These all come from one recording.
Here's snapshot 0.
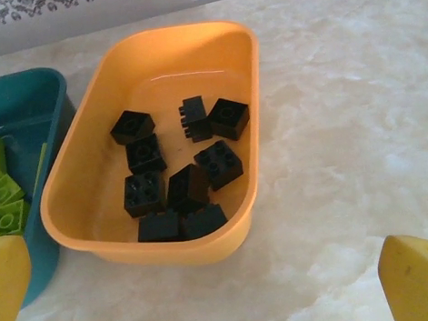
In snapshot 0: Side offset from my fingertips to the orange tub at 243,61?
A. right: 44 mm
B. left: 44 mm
A. right: 44 mm
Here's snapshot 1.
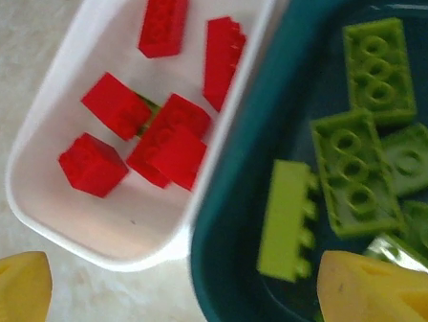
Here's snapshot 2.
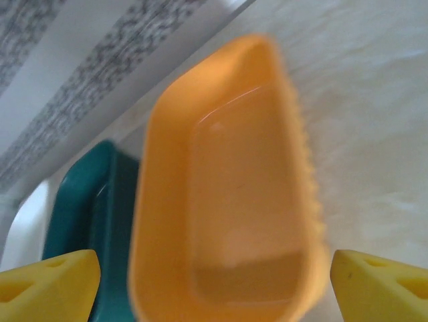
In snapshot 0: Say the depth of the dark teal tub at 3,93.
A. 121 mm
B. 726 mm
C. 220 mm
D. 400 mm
D. 400 mm
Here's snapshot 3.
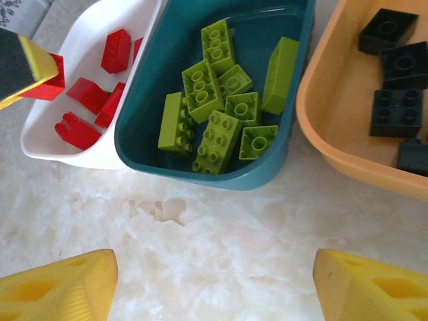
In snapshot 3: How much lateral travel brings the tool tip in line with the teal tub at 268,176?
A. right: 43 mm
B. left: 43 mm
A. right: 43 mm
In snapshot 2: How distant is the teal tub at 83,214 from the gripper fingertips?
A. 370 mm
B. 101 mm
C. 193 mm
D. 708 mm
A. 370 mm
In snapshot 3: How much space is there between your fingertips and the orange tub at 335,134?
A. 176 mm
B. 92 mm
A. 176 mm
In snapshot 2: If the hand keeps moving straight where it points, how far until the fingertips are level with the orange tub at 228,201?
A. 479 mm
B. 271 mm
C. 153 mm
C. 153 mm
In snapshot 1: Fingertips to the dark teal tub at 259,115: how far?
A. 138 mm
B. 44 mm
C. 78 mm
A. 138 mm
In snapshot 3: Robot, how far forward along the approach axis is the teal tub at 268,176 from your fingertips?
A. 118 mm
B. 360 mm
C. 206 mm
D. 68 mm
A. 118 mm
